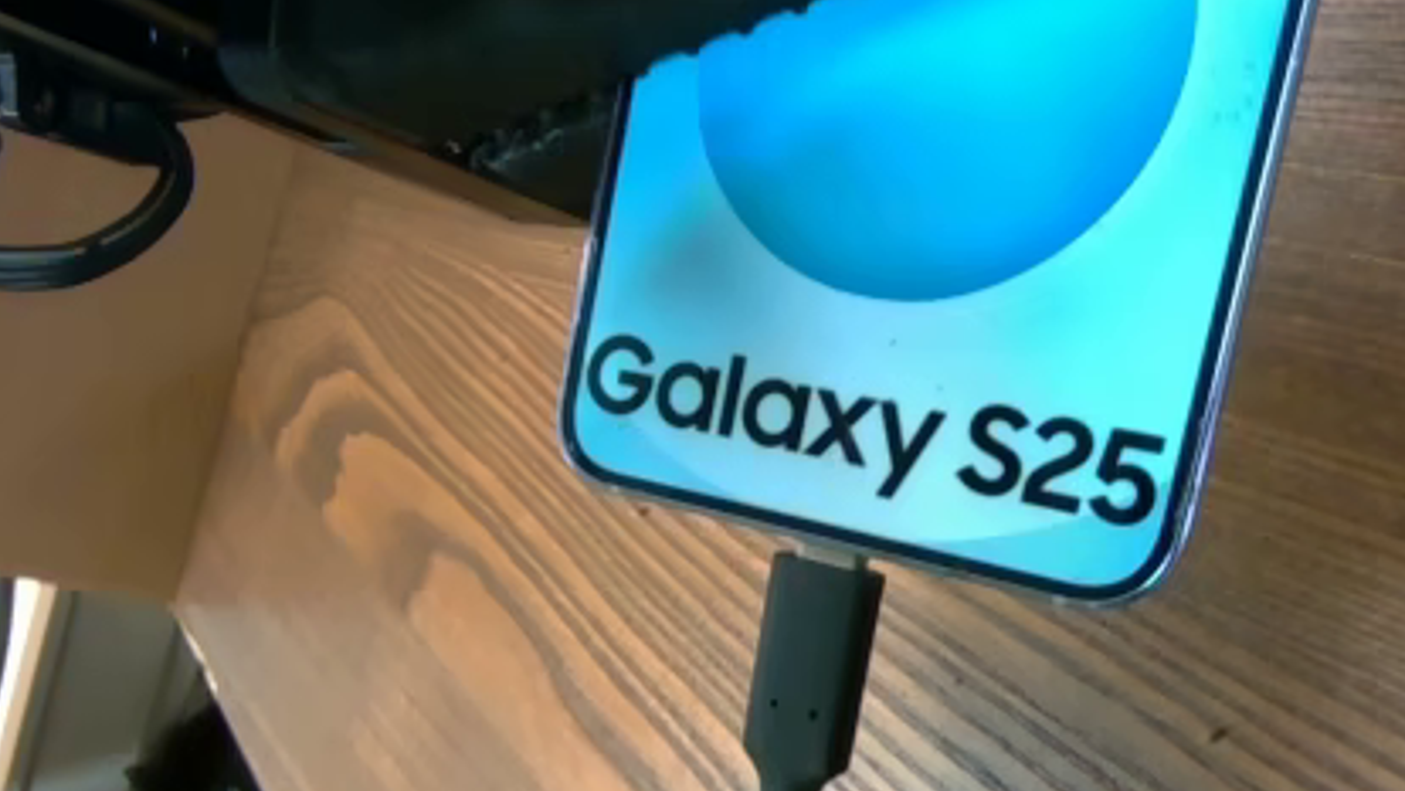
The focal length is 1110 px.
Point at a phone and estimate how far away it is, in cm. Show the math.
Position in the image: (928, 215)
Opposite edges: (617, 135), (1245, 282)
Apparent span = sqrt((1245 - 617)^2 + (282 - 135)^2) = 645 px
True span: about 6.8 cm
Distance from the camera = focal length * true span / apparent span = 1110 * 6.8 / 645 = 11.7 cm
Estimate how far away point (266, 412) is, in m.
0.625
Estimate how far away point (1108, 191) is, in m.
0.103
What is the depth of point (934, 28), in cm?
10.9
